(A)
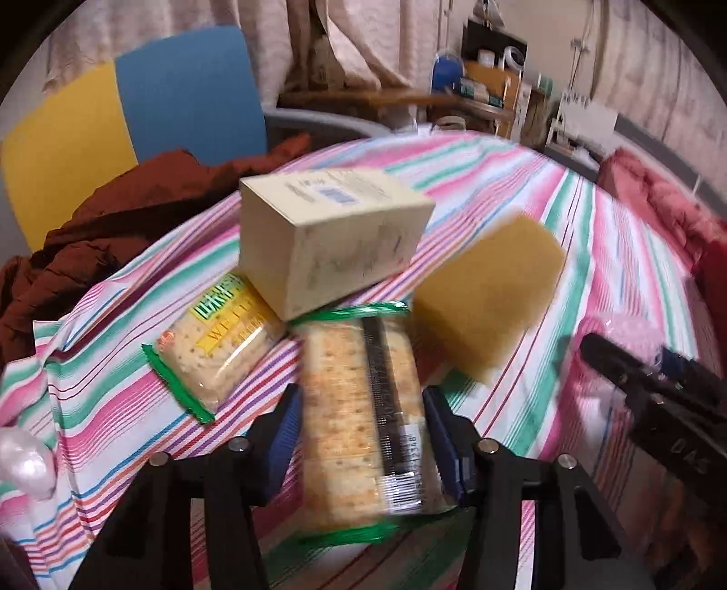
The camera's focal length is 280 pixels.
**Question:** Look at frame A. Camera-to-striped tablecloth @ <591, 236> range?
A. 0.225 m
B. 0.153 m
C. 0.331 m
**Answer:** A.

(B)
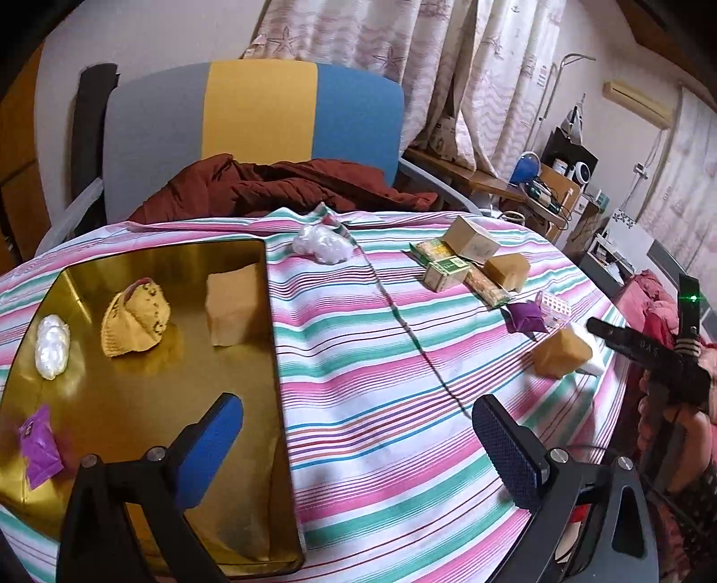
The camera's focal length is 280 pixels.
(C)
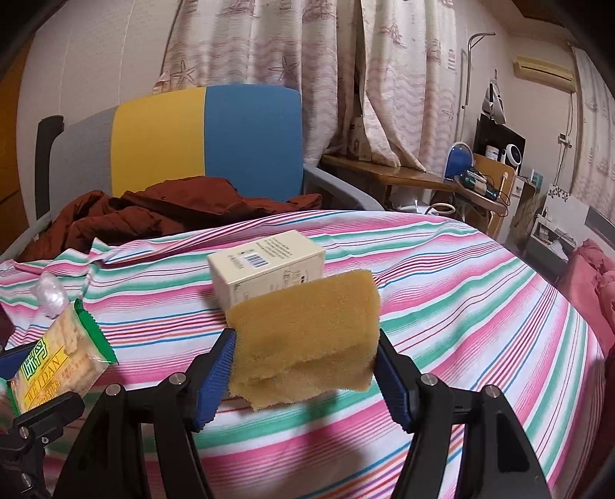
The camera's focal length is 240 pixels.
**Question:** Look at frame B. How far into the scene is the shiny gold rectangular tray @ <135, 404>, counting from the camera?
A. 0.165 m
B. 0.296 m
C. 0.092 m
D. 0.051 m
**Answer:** A.

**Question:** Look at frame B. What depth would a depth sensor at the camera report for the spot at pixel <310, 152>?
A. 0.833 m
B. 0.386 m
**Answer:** A.

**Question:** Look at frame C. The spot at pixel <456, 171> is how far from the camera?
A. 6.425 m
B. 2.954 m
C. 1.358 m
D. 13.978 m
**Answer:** C.

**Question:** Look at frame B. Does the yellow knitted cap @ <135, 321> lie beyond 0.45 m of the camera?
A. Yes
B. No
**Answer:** B.

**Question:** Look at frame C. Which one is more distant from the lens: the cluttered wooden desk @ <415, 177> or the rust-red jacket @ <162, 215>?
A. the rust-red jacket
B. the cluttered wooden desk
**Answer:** B.

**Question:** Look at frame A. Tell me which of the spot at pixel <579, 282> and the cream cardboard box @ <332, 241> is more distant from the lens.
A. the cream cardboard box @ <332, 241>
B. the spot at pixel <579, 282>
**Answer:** B.

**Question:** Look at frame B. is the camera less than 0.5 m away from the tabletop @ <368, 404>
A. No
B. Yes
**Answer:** B.

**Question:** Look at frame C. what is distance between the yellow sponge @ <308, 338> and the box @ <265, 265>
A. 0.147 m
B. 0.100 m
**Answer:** B.

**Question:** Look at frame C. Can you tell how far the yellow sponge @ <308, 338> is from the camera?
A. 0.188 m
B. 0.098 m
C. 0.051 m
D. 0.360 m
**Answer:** B.

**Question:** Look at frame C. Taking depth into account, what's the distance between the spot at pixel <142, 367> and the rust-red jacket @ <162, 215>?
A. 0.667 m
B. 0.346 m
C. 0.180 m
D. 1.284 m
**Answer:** B.

